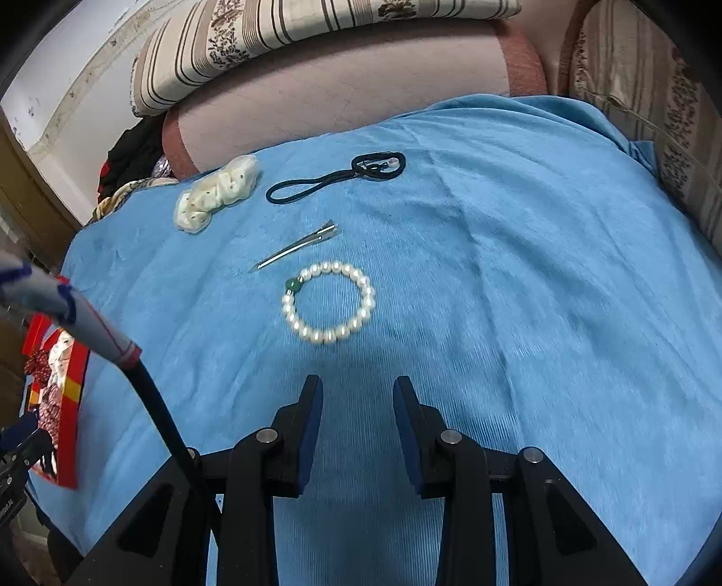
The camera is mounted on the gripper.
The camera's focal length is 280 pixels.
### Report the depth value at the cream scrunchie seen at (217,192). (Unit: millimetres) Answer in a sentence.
The depth of the cream scrunchie seen at (217,192) is 290 mm.

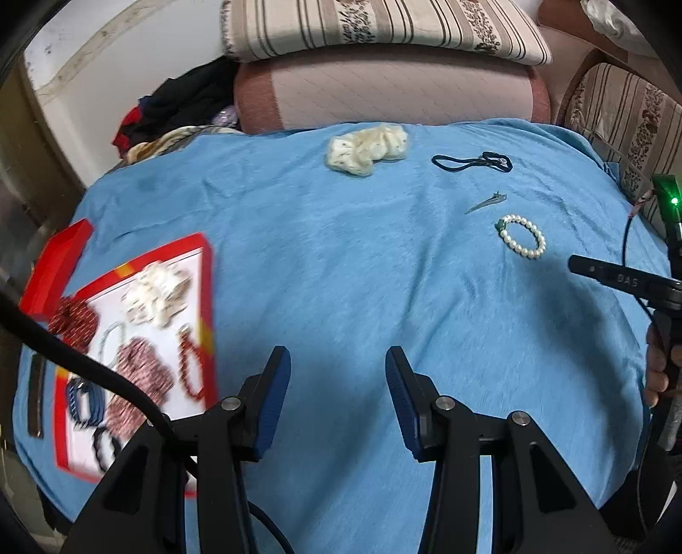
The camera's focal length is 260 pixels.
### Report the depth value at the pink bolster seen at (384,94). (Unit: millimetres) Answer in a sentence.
The depth of the pink bolster seen at (384,94) is 431 mm.

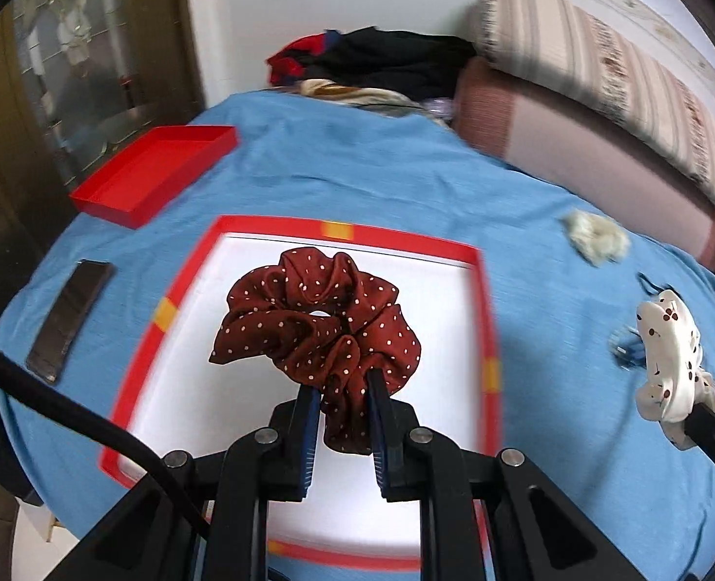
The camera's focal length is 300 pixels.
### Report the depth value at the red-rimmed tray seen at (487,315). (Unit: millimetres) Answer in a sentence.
The depth of the red-rimmed tray seen at (487,315) is 228 mm.

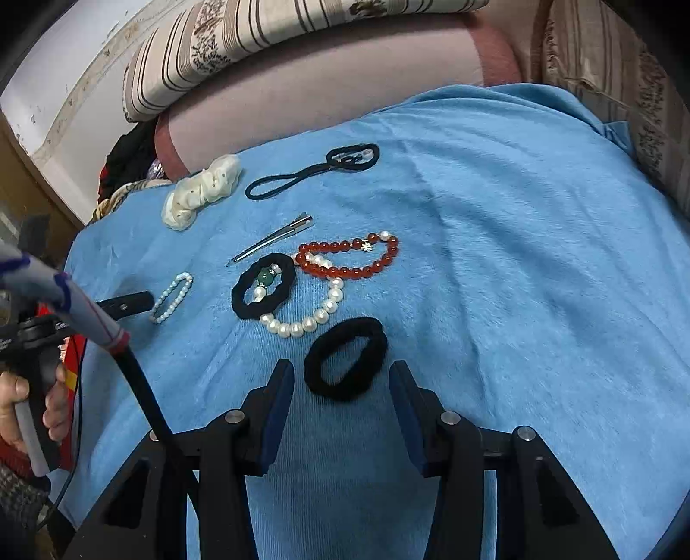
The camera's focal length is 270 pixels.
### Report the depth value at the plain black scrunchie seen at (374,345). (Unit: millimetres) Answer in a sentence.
The depth of the plain black scrunchie seen at (374,345) is 146 mm.

